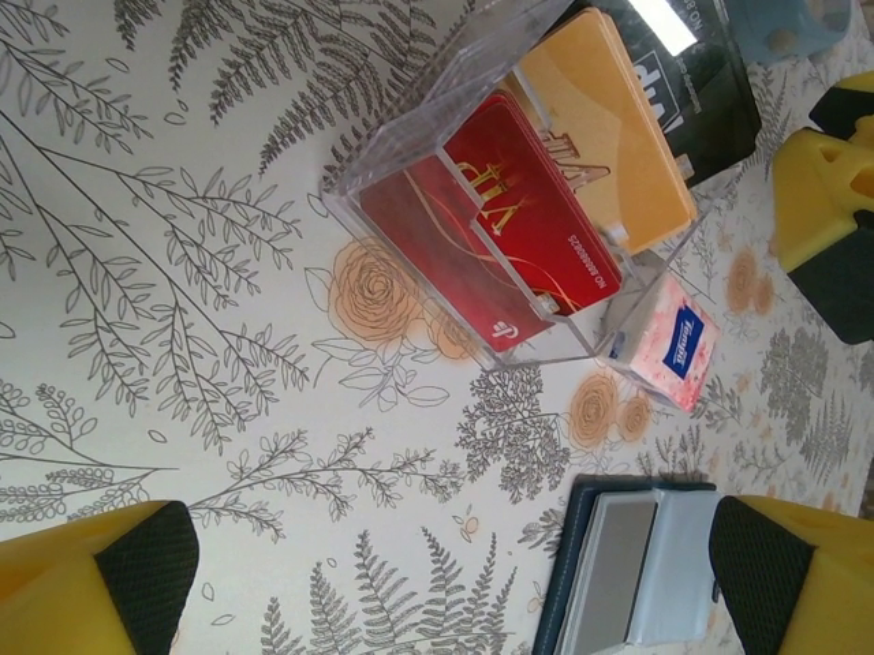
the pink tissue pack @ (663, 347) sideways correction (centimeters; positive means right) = 10.6
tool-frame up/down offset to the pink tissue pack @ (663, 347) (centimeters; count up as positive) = -5.0
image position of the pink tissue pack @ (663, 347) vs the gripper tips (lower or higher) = higher
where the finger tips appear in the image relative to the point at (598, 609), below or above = above
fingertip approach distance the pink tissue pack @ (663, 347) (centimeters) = 16.1
